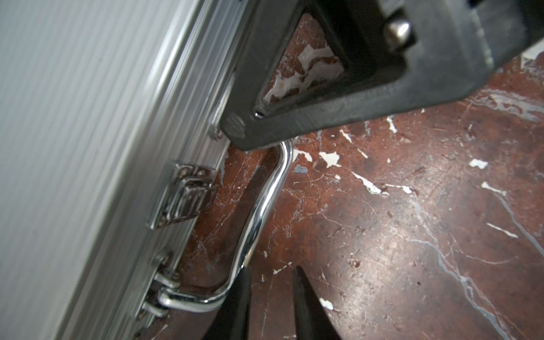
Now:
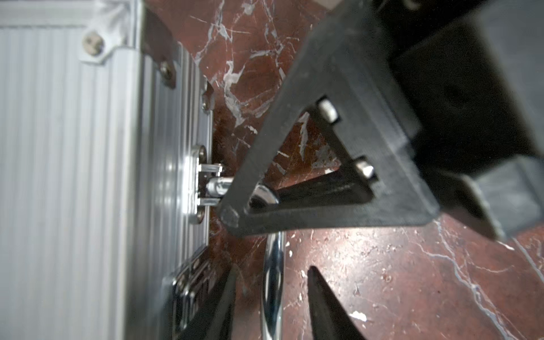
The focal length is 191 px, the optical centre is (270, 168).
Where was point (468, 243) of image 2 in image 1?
[454, 228]
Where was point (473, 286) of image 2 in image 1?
[463, 279]
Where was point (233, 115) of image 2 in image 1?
hidden
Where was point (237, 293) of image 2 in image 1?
[201, 271]
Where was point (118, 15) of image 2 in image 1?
out of view
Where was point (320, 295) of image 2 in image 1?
on the gripper
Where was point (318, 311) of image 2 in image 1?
on the gripper
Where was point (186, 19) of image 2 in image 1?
hidden
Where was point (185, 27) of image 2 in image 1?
hidden
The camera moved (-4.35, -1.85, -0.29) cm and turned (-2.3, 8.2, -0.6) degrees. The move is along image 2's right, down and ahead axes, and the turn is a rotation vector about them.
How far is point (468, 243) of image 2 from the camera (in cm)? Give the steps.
Same point in image 1: (454, 228)
Lens distortion: small
With the camera's turn undone = (454, 228) rotated by (2.3, -8.2, 0.6) degrees = (405, 215)
Shift in x = 405 - 468 = -63 px
Pixels from centre = 405 - 270 = 135 px
Depth = (focal length * move right - pixels from centre * move ahead) / shift = (191 * (-4.35) - 135 * (-0.29)) / (-63) = (-830.85 - (-39.15)) / (-63) = -791.7 / (-63) = 12.6 cm
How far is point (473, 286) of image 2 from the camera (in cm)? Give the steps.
Same point in image 1: (463, 279)
Lens distortion: small, but non-square pixels can throw off triangulation
Depth: about 12.7 cm
